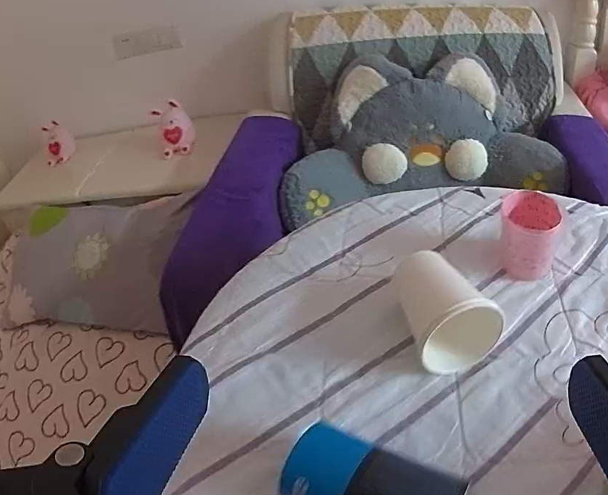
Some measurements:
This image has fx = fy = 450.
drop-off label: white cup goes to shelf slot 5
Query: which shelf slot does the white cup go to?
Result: The white cup goes to shelf slot 5.
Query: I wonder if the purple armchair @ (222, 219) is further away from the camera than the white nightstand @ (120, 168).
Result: No.
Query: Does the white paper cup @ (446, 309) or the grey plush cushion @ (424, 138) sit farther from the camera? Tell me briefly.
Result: The grey plush cushion is further away.
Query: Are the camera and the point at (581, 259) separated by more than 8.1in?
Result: Yes.
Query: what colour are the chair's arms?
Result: purple
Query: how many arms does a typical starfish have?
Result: A typical starfish has five arms.
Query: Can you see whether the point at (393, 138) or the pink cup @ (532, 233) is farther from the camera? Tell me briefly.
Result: The point at (393, 138) is farther.
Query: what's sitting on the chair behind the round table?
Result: a plush animal-face cushion
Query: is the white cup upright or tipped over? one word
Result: Tipped
